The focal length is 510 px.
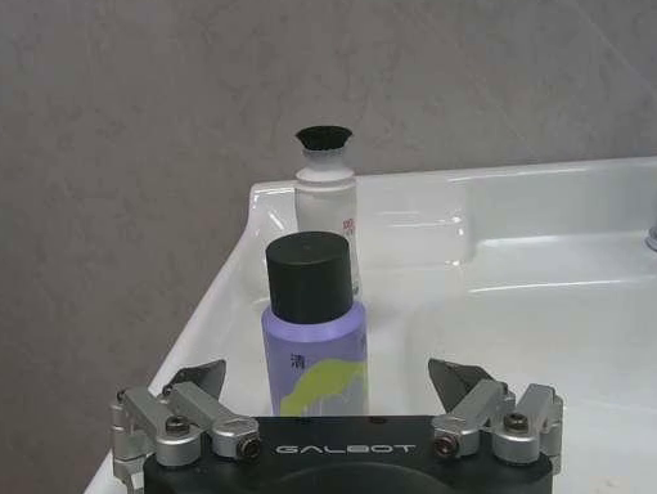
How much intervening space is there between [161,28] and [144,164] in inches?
5.32

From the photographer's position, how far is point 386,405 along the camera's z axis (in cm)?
30.1

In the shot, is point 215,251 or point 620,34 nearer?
point 620,34

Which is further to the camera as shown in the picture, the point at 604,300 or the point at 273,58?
the point at 273,58

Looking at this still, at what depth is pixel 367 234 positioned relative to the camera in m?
0.487

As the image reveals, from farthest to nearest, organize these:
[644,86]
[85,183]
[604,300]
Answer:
[85,183]
[644,86]
[604,300]

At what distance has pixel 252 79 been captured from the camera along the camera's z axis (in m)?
0.489

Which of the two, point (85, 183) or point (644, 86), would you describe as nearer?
point (644, 86)

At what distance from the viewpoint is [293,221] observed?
0.494 meters

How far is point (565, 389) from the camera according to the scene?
0.422 meters

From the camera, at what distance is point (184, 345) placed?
0.288m

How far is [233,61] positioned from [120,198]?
19.5 cm

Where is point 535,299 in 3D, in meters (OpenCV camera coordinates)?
(0.171, 0.044, 0.425)

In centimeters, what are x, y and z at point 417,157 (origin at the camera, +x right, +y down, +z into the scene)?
(8.8, -8.9, 50.9)

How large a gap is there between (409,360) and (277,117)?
27.7 centimetres

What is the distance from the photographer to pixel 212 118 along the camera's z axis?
0.505m

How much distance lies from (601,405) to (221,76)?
44.5 centimetres

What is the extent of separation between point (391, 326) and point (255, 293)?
0.109 m

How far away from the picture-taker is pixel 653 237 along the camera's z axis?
0.461m

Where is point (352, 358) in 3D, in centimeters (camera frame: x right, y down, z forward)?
(1.0, 4.5, 20.4)

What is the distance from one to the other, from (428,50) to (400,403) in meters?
0.327

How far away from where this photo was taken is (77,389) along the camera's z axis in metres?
0.644

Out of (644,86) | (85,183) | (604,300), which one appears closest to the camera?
(604,300)
